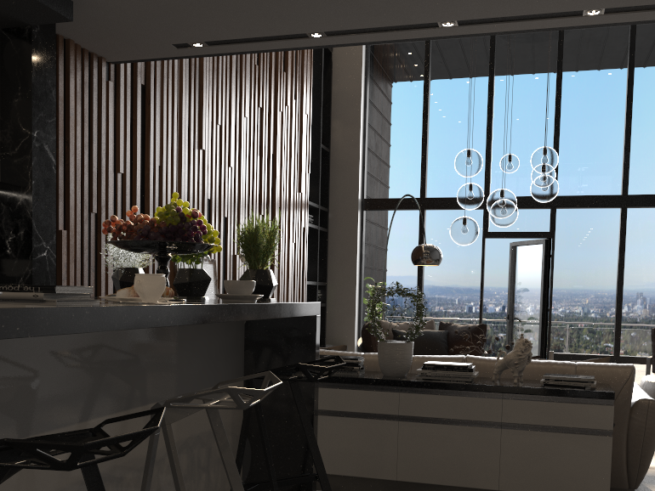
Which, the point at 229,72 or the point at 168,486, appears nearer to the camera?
the point at 168,486

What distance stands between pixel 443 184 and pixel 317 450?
8.20 metres

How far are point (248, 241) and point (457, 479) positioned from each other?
2.16 m

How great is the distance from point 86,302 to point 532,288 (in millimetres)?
9324

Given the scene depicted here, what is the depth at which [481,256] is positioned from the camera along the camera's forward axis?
33.1 feet

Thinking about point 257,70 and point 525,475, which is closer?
point 525,475

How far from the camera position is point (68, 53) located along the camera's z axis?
14.9 ft

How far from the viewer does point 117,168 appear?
5036mm

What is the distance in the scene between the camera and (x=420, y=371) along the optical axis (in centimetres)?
427

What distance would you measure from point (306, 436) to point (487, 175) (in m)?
8.10

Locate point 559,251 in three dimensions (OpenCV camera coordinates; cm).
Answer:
(305, 10, 993)

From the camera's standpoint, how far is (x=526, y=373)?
4.42 metres

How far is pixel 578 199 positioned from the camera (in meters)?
9.81

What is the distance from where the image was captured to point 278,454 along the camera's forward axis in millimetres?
2841

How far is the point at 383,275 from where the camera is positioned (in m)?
10.5

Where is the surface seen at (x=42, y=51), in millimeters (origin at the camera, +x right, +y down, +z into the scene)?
(-1522, -1028, 4121)

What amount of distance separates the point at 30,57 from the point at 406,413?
2.80 meters

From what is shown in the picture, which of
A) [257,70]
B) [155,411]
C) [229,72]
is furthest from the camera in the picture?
[257,70]

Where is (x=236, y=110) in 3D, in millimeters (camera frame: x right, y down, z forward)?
(-836, -1222, 6997)

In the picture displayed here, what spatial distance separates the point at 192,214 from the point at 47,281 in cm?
196

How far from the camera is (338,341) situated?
34.1 ft

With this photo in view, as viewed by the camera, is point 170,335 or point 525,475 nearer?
point 170,335

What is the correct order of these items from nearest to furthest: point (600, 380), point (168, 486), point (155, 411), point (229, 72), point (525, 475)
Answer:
point (155, 411) → point (168, 486) → point (525, 475) → point (600, 380) → point (229, 72)
